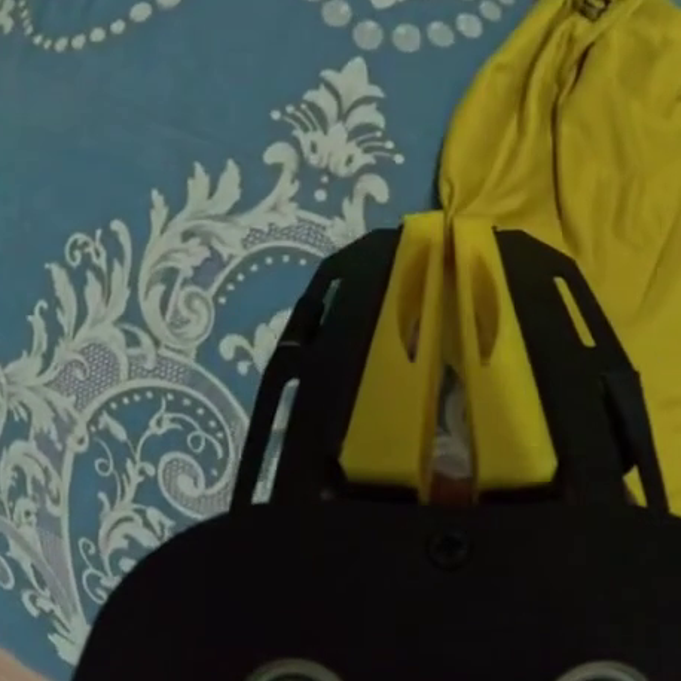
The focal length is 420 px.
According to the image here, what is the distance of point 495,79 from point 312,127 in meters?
0.139

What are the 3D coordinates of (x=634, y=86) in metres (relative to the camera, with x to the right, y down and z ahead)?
(0.236, -0.201, 0.239)

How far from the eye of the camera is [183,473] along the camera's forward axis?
0.291 m

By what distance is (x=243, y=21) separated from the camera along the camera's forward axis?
10.12 inches

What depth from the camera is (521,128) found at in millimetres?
253

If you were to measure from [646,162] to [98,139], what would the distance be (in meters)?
0.429

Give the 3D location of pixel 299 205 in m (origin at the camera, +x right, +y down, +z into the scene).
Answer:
(-0.030, -0.088, 0.273)

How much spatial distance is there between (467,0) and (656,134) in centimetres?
20.1

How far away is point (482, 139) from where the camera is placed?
9.97 inches

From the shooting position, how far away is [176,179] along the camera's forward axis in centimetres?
27.1

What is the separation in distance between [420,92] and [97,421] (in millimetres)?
334

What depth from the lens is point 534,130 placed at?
24.9cm

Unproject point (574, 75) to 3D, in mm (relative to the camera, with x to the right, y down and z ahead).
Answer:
(177, -203, 243)

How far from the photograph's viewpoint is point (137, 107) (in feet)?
0.869

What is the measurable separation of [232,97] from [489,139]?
0.618 feet

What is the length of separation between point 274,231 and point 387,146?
3.85 inches

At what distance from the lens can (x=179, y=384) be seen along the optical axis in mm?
285

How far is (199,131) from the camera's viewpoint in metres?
0.267
